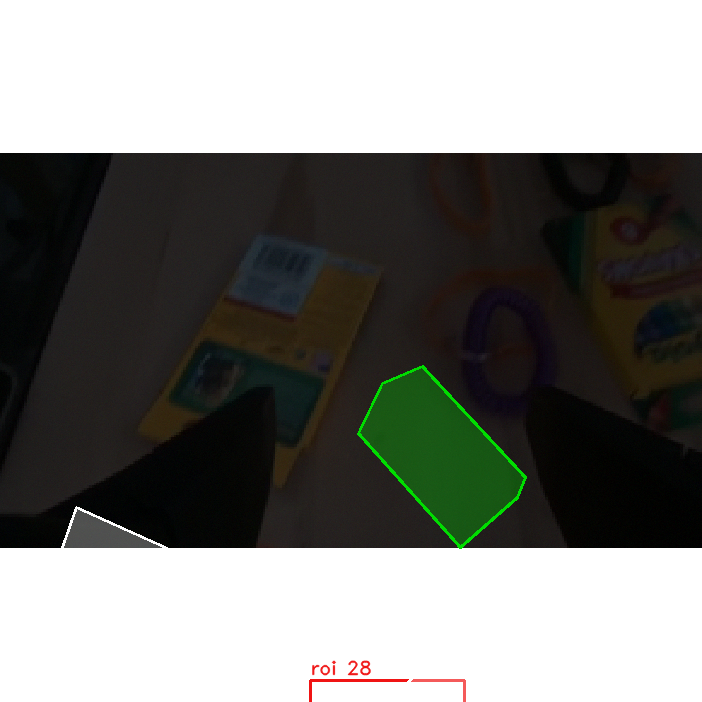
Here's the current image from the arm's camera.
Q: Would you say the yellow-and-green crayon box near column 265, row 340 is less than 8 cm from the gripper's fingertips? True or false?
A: false
